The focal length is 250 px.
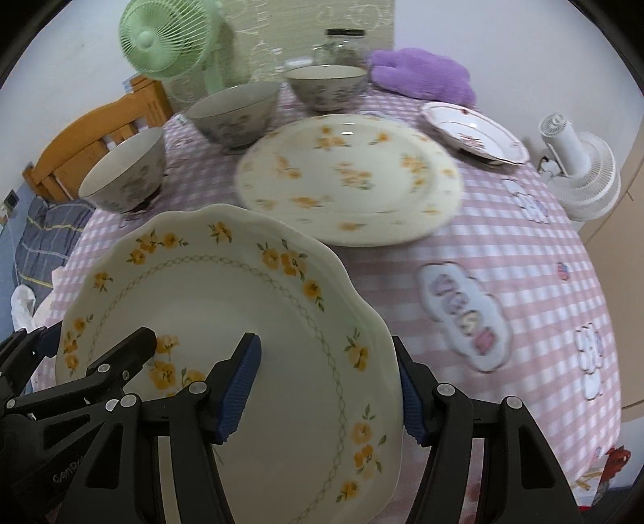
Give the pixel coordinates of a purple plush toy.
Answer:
[423,72]

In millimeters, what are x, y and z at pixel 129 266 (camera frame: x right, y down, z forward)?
(-124, -7, 127)

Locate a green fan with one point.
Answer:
[169, 36]

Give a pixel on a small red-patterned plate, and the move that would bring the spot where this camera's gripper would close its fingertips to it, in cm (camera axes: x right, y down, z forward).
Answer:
(475,133), offset (24.8, -26.5, 16.1)

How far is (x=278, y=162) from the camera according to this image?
0.731ft

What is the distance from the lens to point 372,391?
9.0 centimetres

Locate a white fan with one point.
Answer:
(580, 177)

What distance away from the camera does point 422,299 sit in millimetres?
165

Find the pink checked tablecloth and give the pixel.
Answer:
(523, 250)

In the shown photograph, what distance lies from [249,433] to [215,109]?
0.363 m

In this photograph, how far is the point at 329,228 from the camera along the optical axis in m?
0.158

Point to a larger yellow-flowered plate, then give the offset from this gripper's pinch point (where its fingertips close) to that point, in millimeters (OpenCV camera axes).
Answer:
[350,181], offset (28, -126, 94)

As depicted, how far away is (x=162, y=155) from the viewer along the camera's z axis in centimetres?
20.6

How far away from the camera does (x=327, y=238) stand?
0.154m

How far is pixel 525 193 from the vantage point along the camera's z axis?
22.7cm

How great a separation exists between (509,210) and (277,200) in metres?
0.244

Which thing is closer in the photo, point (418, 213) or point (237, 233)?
point (237, 233)

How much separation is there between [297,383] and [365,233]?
0.098 m

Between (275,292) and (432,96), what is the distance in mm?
496

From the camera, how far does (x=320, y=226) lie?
0.521 ft

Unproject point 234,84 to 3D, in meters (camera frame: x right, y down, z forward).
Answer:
(-0.200, -0.450, 0.427)

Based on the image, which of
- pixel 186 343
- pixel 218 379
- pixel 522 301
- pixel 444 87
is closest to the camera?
pixel 218 379

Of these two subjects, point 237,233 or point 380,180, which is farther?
point 380,180
